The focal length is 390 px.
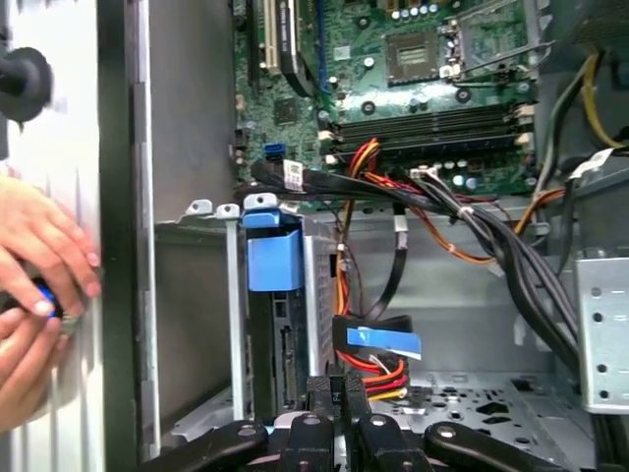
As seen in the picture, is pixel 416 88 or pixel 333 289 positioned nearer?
pixel 333 289

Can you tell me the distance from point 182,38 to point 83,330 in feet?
1.024

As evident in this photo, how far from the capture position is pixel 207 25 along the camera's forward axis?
31.1 cm

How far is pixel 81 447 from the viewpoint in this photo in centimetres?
40.1

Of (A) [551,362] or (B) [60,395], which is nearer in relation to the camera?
(A) [551,362]

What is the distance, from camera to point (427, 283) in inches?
12.75

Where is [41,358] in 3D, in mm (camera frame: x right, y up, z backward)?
(-255, -111, -363)

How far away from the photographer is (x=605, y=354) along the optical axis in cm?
15.2

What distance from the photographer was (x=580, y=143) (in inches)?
11.36

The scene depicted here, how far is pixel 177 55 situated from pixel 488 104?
0.232m

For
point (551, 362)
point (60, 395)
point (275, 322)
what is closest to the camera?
point (275, 322)

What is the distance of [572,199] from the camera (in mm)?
219

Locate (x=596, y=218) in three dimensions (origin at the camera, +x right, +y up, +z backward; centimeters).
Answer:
(15.0, 1.1, -20.4)

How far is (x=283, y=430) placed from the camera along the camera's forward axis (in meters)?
0.110

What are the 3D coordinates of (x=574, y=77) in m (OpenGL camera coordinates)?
(0.200, 0.125, -0.295)

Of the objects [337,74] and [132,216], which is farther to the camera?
[337,74]

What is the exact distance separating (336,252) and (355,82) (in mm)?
153

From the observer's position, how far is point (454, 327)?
31.7 cm

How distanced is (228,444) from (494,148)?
0.285 metres

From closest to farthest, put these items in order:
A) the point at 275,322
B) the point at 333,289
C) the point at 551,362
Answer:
the point at 275,322
the point at 333,289
the point at 551,362

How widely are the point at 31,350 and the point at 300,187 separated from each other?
0.304 m

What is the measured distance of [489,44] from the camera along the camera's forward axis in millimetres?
300

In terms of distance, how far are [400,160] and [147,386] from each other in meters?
0.230
